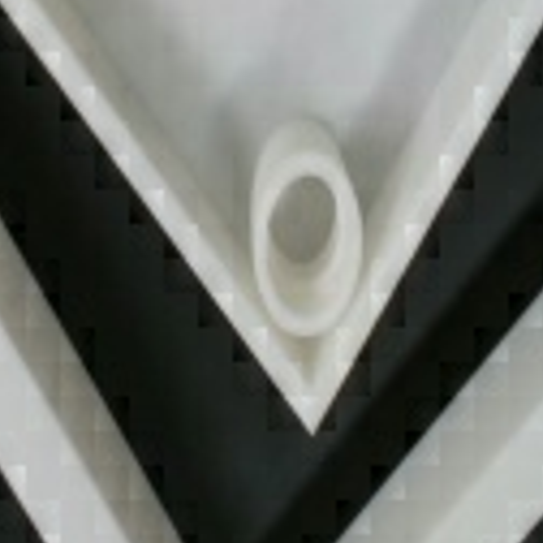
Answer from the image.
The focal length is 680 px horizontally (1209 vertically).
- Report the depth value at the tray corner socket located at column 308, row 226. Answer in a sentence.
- The distance between the lens and the tray corner socket located at column 308, row 226 is 0.231 metres.
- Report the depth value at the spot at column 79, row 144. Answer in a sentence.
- The distance between the lens and the spot at column 79, row 144 is 0.220 metres.
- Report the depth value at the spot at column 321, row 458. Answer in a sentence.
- The distance between the lens and the spot at column 321, row 458 is 0.248 metres.
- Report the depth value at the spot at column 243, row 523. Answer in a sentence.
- The distance between the lens and the spot at column 243, row 523 is 0.251 metres.
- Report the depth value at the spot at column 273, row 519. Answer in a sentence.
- The distance between the lens and the spot at column 273, row 519 is 0.251 metres.
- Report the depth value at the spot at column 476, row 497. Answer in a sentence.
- The distance between the lens and the spot at column 476, row 497 is 0.225 metres.
